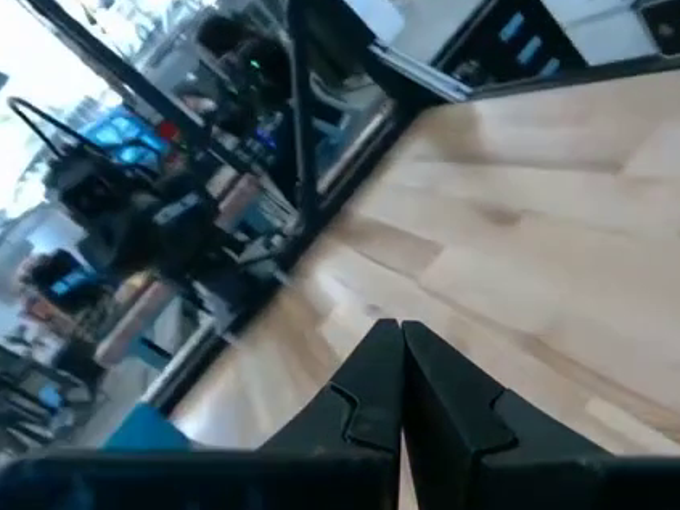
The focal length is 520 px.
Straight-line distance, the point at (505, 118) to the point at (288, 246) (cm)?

34.6 centimetres

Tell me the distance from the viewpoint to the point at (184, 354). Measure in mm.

786 millimetres

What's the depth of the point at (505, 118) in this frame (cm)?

51.1 centimetres

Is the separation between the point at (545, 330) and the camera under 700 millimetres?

yes

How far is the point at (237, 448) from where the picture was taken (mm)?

507 millimetres

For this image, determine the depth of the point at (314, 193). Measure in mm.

735 millimetres

